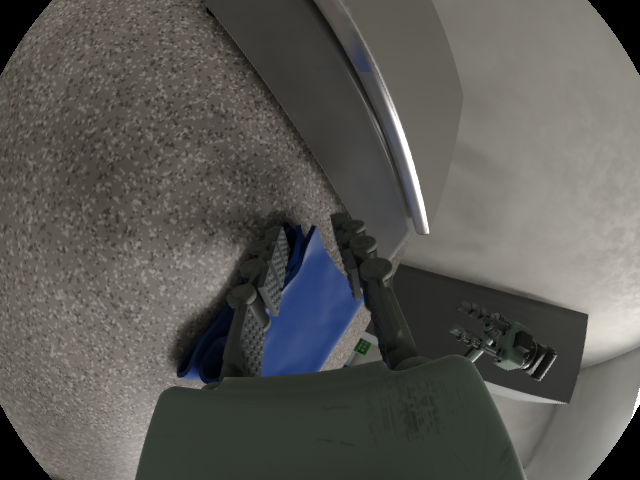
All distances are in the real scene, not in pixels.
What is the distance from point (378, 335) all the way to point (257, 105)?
0.17 m

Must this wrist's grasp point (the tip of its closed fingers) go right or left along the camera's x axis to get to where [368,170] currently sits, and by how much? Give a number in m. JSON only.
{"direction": "right", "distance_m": 0.044}

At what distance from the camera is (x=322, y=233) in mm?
225

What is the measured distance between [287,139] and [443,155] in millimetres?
142

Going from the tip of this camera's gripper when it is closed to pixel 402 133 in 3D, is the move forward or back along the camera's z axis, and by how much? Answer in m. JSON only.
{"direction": "back", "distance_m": 0.046}

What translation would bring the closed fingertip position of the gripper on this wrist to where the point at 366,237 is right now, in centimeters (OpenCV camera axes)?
(3.2, -0.5, -3.4)

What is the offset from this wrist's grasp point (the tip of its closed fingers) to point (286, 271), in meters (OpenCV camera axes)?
(-0.018, 0.020, 0.007)

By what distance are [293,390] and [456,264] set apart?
108.1 centimetres

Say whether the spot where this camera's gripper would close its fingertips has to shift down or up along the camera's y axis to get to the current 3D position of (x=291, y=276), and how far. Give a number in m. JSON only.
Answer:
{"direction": "down", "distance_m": 0.024}

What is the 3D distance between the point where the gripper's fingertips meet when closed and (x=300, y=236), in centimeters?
2.0

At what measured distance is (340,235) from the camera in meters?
0.13

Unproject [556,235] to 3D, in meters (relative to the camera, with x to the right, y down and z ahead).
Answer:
(0.765, -0.015, 0.398)

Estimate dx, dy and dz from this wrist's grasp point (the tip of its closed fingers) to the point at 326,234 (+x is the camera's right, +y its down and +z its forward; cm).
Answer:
(1.4, -0.9, 8.0)

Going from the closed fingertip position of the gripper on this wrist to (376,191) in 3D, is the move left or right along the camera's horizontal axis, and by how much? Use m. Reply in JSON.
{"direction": "right", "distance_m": 0.054}

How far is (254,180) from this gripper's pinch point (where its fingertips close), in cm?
6.7

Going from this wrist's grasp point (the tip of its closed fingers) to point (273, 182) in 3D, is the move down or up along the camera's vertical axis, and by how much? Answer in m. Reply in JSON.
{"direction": "up", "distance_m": 0.051}

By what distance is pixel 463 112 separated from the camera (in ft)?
1.23

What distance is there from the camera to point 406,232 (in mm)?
194

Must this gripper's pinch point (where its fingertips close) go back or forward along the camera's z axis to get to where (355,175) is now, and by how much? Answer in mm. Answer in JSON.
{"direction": "forward", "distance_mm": 20}

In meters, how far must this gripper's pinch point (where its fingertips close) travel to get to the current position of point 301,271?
0.04
